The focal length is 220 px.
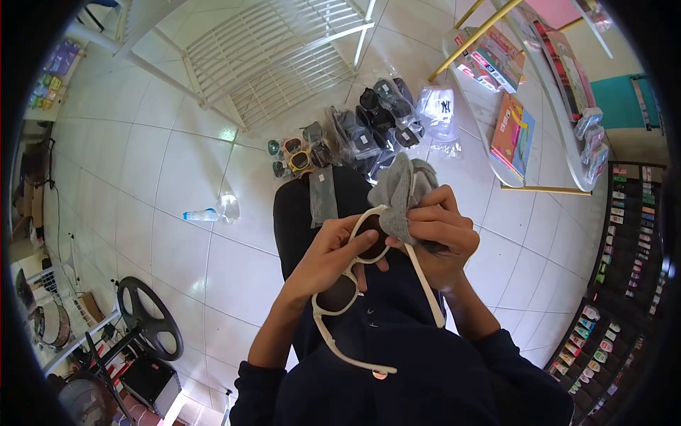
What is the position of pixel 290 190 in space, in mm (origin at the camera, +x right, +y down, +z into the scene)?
(-134, -78, 555)

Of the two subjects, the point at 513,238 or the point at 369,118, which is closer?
the point at 369,118

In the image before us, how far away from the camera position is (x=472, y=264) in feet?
2.321

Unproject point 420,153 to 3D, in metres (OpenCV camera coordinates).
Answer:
(0.248, -0.211, 0.634)

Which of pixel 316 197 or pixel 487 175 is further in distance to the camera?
pixel 487 175

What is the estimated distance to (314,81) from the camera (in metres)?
0.569

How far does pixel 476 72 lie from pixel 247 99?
2.358 ft

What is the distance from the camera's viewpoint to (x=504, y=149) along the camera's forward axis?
51.3 cm

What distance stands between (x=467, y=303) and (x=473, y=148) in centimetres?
63.5

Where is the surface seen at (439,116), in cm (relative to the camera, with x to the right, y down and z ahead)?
(30.0, -32.2, 57.2)

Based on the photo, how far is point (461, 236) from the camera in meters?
0.160

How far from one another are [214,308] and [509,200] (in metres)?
1.219

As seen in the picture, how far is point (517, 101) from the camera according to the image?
49.3 centimetres

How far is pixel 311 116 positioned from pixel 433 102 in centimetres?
37.2

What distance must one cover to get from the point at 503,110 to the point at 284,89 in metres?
0.702

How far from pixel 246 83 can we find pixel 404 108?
1.627 feet

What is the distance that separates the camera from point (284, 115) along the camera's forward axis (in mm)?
585

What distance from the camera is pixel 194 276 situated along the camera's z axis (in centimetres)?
64.9

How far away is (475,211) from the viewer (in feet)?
2.222

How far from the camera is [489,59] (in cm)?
35.6
